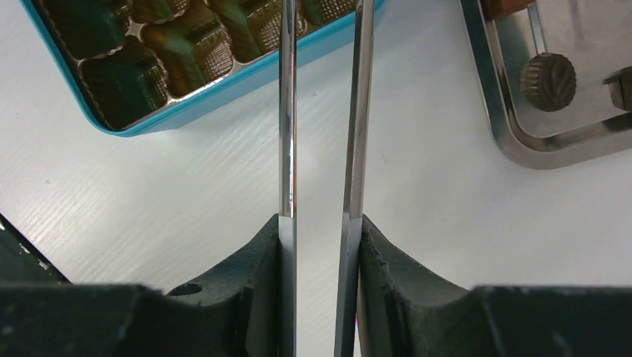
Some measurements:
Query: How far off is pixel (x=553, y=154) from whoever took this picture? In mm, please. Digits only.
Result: 223
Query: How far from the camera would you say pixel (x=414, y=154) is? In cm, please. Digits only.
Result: 24.3
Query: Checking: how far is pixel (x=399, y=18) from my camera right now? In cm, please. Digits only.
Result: 22.5
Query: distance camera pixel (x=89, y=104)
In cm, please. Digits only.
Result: 20.3
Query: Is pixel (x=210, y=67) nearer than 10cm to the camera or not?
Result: no
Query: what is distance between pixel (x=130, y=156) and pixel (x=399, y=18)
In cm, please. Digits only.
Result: 21.1
